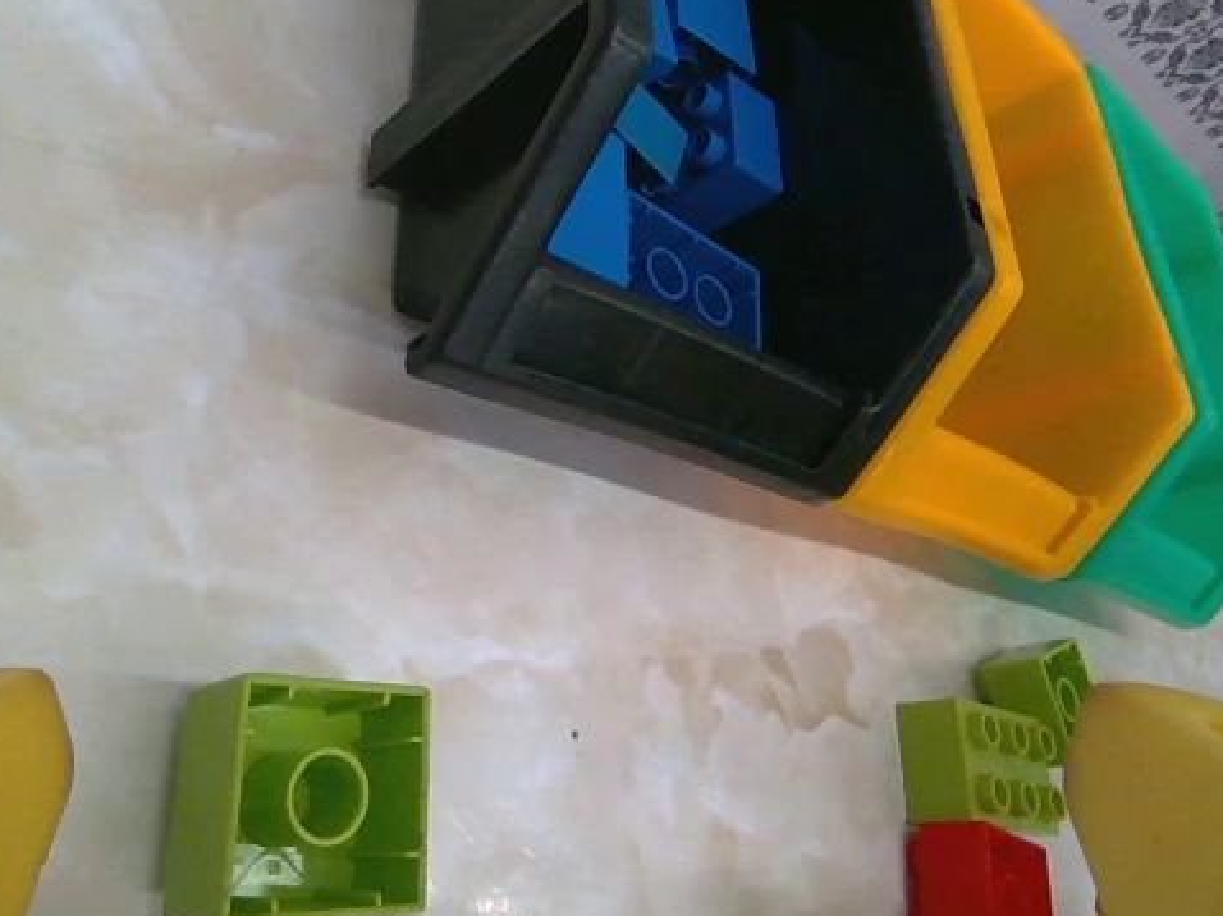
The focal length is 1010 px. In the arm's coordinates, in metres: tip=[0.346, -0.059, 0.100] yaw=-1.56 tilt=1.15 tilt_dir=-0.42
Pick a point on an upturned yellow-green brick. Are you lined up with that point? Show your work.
Upturned yellow-green brick: at (300, 797)
Spot straight below the gripper: (227, 791)
Gap right in the picture ≈ 0.014 m
Gap up in the picture ≈ 0.001 m
Picture right, in the arm's axes = (cos(yaw), sin(yaw)) = (cos(-1.56), sin(-1.56)) = (0.011, -1.000)
Picture up, in the arm's axes = (-sin(yaw), cos(yaw)) = (1.000, 0.011)
Move = gap right × picture right + gap up × picture up = 0.014 × (0.011, -1.000) + 0.001 × (1.000, 0.011) = (0.001, -0.014) m
Target = tip + move = (0.346, -0.059) + (0.001, -0.014) = (0.347, -0.073) m
Length of the move = √(0.001² + (-0.014)²) = 0.014 m
Lined up (within 0.02 m)? 0.014 < 0.02, so yes
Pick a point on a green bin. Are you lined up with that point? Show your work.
Green bin: at (1216, 469)
Spot straight below the gripper: (227, 791)
Gap right in the picture ≈ 0.362 m
Gap up in the picture ≈ 0.143 m
Picture right, in the arm's axes = (cos(yaw), sin(yaw)) = (cos(-1.56), sin(-1.56)) = (0.011, -1.000)
Picture up, in the arm's axes = (-sin(yaw), cos(yaw)) = (1.000, 0.011)
Move = gap right × picture right + gap up × picture up = 0.362 × (0.011, -1.000) + 0.143 × (1.000, 0.011) = (0.147, -0.360) m
Target = tip + move = (0.346, -0.059) + (0.147, -0.360) = (0.493, -0.419) m
Length of the move = √(0.147² + (-0.360)²) = 0.389 m
Lined up (within 0.02 m)? 0.389 ≥ 0.02, so no
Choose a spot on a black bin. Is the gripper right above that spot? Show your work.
Black bin: at (653, 367)
Spot straight below the gripper: (227, 791)
Gap right in the picture ≈ 0.064 m
Gap up in the picture ≈ 0.081 m
Picture right, in the arm's axes = (cos(yaw), sin(yaw)) = (cos(-1.56), sin(-1.56)) = (0.011, -1.000)
Picture up, in the arm's axes = (-sin(yaw), cos(yaw)) = (1.000, 0.011)
Move = gap right × picture right + gap up × picture up = 0.064 × (0.011, -1.000) + 0.081 × (1.000, 0.011) = (0.082, -0.063) m
Target = tip + move = (0.346, -0.059) + (0.082, -0.063) = (0.428, -0.122) m
Length of the move = √(0.082² + (-0.063)²) = 0.103 m
Lined up (within 0.02 m)? 0.103 ≥ 0.02, so no
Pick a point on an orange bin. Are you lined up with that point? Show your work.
Orange bin: at (1037, 354)
Spot straight below the gripper: (227, 791)
Gap right in the picture ≈ 0.241 m
Gap up in the picture ≈ 0.151 m
Picture right, in the arm's axes = (cos(yaw), sin(yaw)) = (cos(-1.56), sin(-1.56)) = (0.011, -1.000)
Picture up, in the arm's axes = (-sin(yaw), cos(yaw)) = (1.000, 0.011)
Move = gap right × picture right + gap up × picture up = 0.241 × (0.011, -1.000) + 0.151 × (1.000, 0.011) = (0.154, -0.239) m
Target = tip + move = (0.346, -0.059) + (0.154, -0.239) = (0.500, -0.298) m
Length of the move = √(0.154² + (-0.239)²) = 0.284 m
Lined up (within 0.02 m)? 0.284 ≥ 0.02, so no
